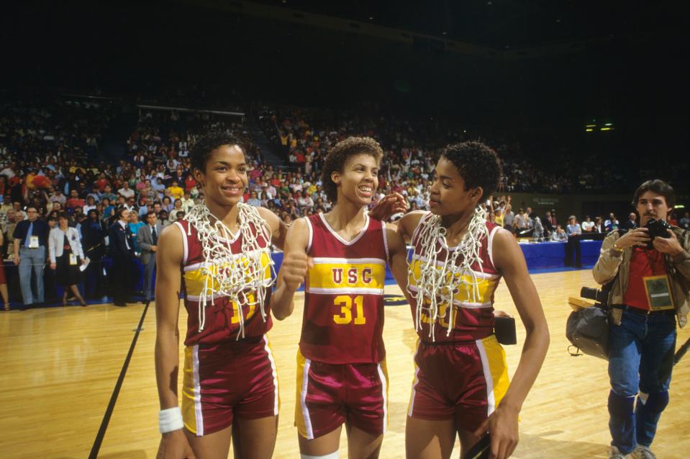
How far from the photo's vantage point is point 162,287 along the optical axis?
6.28 feet

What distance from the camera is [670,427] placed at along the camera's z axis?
359 cm

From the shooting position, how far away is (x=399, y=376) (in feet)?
15.4

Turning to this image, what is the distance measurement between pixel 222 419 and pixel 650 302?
257cm

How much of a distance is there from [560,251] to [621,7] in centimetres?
1208

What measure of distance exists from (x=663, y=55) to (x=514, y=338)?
84.5 feet

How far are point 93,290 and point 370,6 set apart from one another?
1543cm

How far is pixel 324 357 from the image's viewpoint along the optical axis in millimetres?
1982

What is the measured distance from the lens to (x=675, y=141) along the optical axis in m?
21.7

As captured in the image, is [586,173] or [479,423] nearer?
[479,423]

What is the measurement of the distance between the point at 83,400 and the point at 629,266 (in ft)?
14.8

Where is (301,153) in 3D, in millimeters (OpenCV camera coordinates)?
(-1600, -2781, 17016)

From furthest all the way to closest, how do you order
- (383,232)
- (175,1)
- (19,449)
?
(175,1) → (19,449) → (383,232)

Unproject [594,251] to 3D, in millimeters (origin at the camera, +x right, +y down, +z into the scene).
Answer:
(7080, 612, 13234)

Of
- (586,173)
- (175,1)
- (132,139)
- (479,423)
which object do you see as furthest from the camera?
(586,173)

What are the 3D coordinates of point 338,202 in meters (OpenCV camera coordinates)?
(-0.03, -0.13, 2.26)

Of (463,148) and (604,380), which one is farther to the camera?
(604,380)

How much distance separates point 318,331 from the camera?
202 centimetres

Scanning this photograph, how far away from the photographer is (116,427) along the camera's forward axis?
366 centimetres

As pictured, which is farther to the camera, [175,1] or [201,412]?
[175,1]

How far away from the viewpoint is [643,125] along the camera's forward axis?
22672mm

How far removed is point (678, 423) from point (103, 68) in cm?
1955

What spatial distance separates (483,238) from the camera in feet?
6.38
